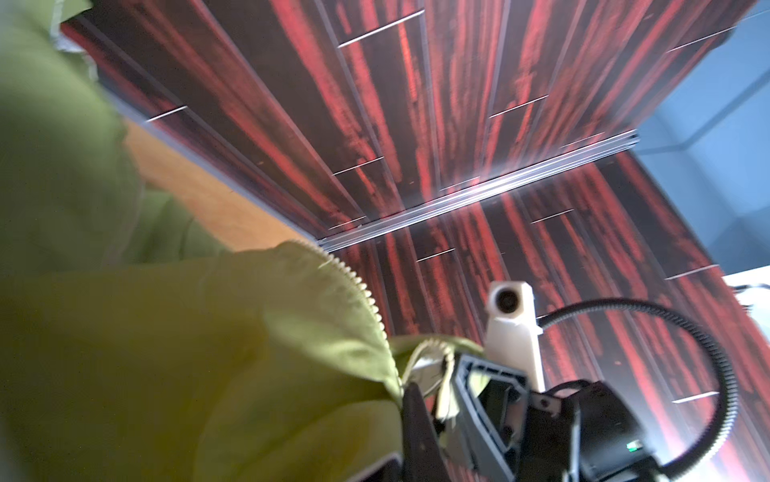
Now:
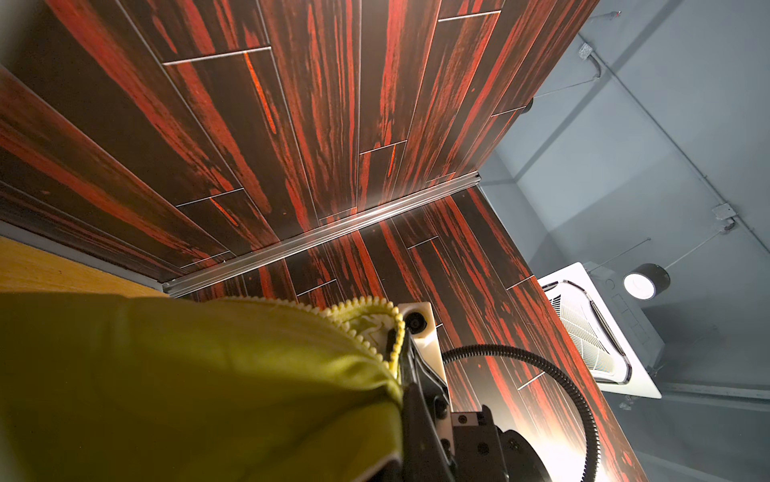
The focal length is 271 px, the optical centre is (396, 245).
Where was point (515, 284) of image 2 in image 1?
[683, 274]
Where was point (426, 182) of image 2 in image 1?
[562, 147]
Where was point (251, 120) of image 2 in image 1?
[397, 89]
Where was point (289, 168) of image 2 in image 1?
[422, 135]
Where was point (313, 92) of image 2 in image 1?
[454, 52]
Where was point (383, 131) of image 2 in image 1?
[520, 88]
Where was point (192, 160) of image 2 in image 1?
[349, 132]
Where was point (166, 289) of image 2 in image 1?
[320, 245]
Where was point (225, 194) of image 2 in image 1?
[369, 163]
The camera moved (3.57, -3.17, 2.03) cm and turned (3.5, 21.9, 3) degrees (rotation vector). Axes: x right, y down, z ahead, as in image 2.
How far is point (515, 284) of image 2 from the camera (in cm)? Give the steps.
Same point in image 1: (683, 274)
Lens distortion: small
Without the rotation = (683, 274) rotated by (-3.5, -21.9, -3) degrees = (523, 273)
Disparity in y = 273 - 284 = -11 px
Pixels from centre = 273 - 245 = 28 px
Depth = (focal length × move down - pixels from centre × move ahead) / disparity = (271 × (-3.17) - 28 × 2.03) / (-11) = (-859.07 - 56.84) / (-11) = -915.91 / (-11) = 83.3 cm
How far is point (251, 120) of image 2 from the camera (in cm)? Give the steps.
Same point in image 1: (397, 89)
Lens distortion: small, but non-square pixels can throw off triangulation
Depth by eye ≈ 37.8 cm
